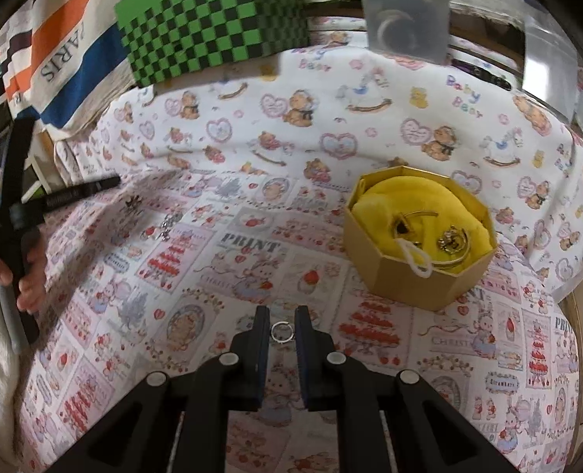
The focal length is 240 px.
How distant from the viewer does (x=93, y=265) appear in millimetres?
192

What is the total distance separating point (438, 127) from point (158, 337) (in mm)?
275

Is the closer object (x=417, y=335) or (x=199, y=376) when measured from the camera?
(x=199, y=376)

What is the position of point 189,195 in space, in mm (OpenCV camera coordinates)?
(-119, -50, 261)

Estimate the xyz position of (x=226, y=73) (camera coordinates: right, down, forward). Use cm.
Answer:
(-6.1, -16.2, 18.9)

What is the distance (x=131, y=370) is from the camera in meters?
0.120

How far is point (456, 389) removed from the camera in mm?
95

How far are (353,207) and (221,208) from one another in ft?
0.448

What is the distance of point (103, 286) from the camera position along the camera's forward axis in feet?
0.568

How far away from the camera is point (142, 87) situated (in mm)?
200

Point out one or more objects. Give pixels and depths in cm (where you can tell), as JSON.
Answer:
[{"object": "small silver ring", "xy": [282, 332]}, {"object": "green-and-black checkered board", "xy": [213, 30]}, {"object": "octagonal gold box", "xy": [419, 276]}, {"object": "clear container", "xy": [406, 21]}, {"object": "yellow cushion", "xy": [411, 207], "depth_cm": 19.0}]

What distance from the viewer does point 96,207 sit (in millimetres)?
288

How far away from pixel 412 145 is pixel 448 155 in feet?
0.116

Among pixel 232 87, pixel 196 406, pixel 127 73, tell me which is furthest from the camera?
pixel 127 73

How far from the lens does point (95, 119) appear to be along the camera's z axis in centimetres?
28.5

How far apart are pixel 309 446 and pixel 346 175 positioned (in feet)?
0.752

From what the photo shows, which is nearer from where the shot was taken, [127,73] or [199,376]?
[199,376]

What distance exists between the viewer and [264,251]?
0.623 ft
